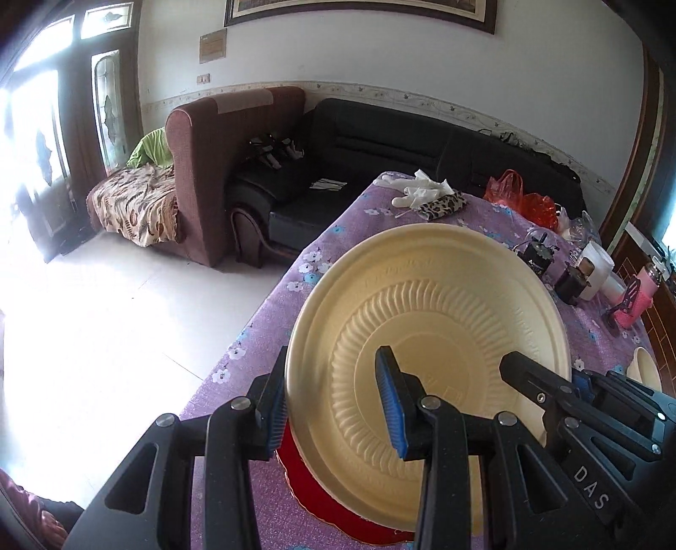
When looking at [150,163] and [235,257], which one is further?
[150,163]

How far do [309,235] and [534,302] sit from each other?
3.569ft

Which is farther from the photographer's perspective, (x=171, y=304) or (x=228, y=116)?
(x=171, y=304)

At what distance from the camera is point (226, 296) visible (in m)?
1.27

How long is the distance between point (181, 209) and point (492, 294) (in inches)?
54.89

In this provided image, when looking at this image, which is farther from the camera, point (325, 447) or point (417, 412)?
point (325, 447)

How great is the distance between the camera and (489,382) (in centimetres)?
12.9

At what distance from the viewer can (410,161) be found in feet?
4.27

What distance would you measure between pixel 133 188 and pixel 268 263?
1.20 m

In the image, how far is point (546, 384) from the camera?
8.6 cm

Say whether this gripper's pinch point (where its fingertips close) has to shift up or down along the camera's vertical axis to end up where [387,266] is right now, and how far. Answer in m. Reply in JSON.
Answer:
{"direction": "up", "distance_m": 0.045}

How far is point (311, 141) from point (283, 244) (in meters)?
0.68

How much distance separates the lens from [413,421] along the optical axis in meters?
0.07

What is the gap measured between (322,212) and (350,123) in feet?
2.10

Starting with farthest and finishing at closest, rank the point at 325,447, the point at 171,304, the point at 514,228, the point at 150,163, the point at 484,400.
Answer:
the point at 150,163 → the point at 171,304 → the point at 514,228 → the point at 484,400 → the point at 325,447

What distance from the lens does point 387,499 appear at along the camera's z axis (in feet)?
0.28

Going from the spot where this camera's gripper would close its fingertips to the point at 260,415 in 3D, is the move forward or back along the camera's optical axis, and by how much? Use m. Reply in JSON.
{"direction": "back", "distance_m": 0.058}

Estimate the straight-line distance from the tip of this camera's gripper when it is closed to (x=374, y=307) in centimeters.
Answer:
3.1

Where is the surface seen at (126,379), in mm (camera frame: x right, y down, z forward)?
(-987, 438, 854)

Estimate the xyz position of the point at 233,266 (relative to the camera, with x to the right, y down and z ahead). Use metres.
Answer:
(-0.611, -0.110, 1.429)

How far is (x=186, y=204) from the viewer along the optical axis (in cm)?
108.8

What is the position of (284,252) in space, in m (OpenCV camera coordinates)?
(-0.270, -0.165, 1.296)

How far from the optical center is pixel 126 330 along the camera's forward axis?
1027 mm

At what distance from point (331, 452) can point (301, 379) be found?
0.127 ft

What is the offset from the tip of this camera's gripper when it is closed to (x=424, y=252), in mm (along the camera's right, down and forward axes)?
(47, -52, 3)

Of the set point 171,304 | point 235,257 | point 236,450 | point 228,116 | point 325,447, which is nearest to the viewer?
point 236,450

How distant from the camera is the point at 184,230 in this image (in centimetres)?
122.2
